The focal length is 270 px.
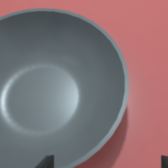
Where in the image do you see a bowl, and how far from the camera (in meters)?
(33, 92), 0.228 meters

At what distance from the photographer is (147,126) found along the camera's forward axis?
214mm

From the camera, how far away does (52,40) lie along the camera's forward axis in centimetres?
23.7

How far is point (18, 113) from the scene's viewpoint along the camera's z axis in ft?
0.724

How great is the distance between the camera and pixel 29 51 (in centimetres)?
23.9

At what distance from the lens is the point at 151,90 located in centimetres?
22.7

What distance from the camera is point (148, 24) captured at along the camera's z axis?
25.6 cm

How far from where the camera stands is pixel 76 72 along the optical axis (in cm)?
23.3
